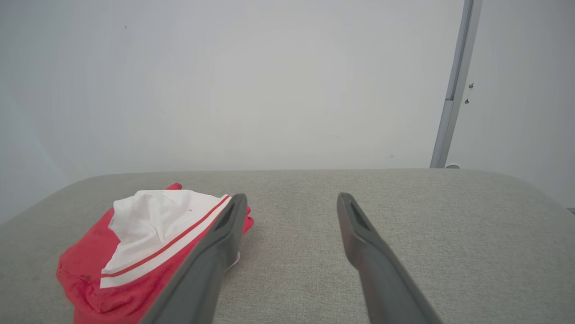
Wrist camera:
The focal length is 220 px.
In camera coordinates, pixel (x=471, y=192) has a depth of 14.1 in.
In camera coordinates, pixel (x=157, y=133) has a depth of 26.6 in.
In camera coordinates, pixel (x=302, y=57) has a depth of 20.7 in.
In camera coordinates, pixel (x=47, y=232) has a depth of 14.8 in.
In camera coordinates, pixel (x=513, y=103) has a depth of 21.8 in.
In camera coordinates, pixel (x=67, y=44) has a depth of 23.3 in.
